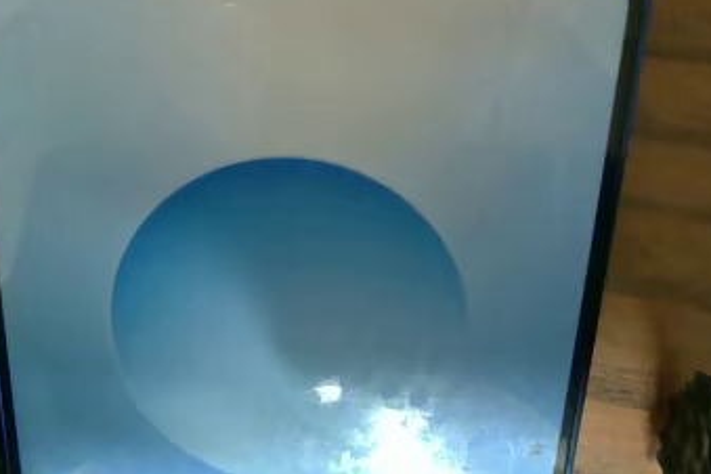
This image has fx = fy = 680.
In the image from the wrist camera, what shift lines the gripper up on the phone at pixel (298, 87), in millimetres?
=> 4 mm left and 49 mm up
Tell me the distance from the viewpoint to the phone at pixel (298, 87). Use millimetres.
=> Approx. 73 mm
